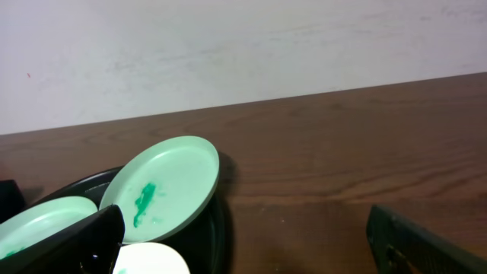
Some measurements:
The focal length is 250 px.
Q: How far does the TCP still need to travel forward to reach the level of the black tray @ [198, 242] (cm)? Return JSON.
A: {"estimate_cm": 13.5}
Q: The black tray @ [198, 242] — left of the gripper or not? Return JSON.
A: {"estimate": true}
